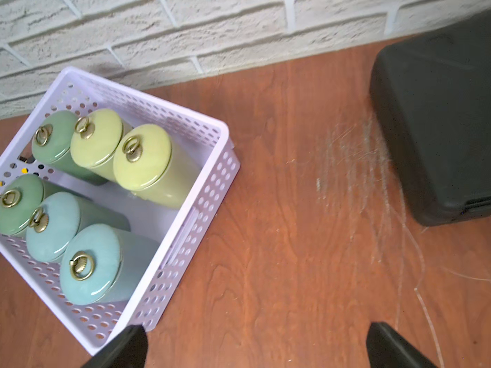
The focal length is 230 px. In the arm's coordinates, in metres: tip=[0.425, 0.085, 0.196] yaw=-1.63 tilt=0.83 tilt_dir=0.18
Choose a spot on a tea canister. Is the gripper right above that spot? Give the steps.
Tea canister: pixel (65, 212)
Where the gripper would land: (301, 311)
Error right in the picture ≈ -0.261 m
Error up in the picture ≈ 0.100 m
Picture right, in the arm's axes = (cos(yaw), sin(yaw)) = (cos(-1.63), sin(-1.63)) = (-0.059, -0.998)
Picture up, in the arm's axes = (-sin(yaw), cos(yaw)) = (0.998, -0.059)
Move = error right * picture right + error up * picture up = -0.261 * (-0.059, -0.998) + 0.100 * (0.998, -0.059) = (0.115, 0.255) m
Goal = tip + move = (0.425, 0.085) + (0.115, 0.255) = (0.540, 0.340) m
Distance to move = sqrt(0.115^2 + 0.255^2) = 0.280 m
Lined up (within 0.02 m)? 0.280 >= 0.02, so no
